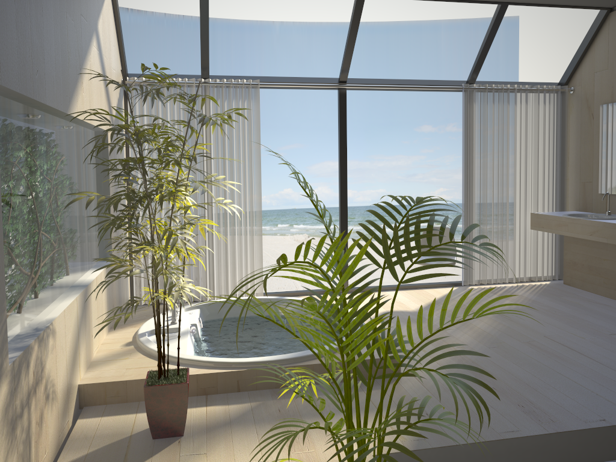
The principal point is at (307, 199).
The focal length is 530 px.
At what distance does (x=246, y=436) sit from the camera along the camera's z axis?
8.24 feet

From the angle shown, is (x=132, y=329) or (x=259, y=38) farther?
(x=259, y=38)

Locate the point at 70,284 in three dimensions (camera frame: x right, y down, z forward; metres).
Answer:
(-1.30, 0.47, 2.91)

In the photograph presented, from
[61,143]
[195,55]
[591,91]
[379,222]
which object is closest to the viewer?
[61,143]

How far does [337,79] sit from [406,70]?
10.9m

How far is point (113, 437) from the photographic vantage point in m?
2.52

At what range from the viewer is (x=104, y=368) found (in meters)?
3.07

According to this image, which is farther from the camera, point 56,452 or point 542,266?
point 542,266

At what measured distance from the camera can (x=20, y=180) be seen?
7.07 feet

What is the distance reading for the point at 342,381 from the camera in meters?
3.13

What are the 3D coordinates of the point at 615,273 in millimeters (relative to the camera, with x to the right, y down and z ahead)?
(2860, 691, 4950)

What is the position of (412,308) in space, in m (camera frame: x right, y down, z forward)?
(0.94, 0.98, 4.77)

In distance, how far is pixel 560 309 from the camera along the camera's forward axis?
4.67 meters

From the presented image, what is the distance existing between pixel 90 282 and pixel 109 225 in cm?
108

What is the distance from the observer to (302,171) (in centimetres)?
1565

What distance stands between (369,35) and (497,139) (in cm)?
1084

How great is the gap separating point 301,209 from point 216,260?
35.0 feet

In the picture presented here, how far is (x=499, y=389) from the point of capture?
3.00 metres

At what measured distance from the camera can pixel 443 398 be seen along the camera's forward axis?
9.50 feet

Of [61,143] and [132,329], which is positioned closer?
[61,143]

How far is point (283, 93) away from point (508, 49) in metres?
6.54

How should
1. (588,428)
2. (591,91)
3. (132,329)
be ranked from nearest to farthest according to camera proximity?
1. (588,428)
2. (132,329)
3. (591,91)

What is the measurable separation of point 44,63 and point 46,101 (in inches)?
6.5
